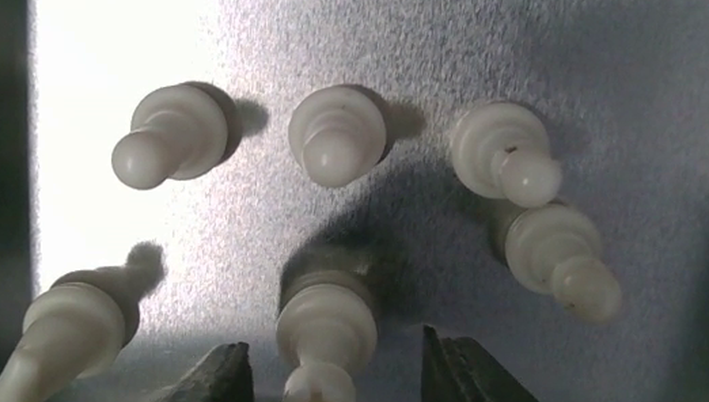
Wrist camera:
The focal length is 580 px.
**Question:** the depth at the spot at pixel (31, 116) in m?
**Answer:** Estimated at 0.099 meters.

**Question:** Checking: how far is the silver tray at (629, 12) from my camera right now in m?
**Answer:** Estimated at 0.094 meters.

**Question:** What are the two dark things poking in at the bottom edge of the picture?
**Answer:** They look like the tips of the gripper's jaws.

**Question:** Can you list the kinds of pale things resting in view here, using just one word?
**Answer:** Pegs

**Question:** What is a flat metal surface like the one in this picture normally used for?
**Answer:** It is normally used as a sturdy surface for putting things on.

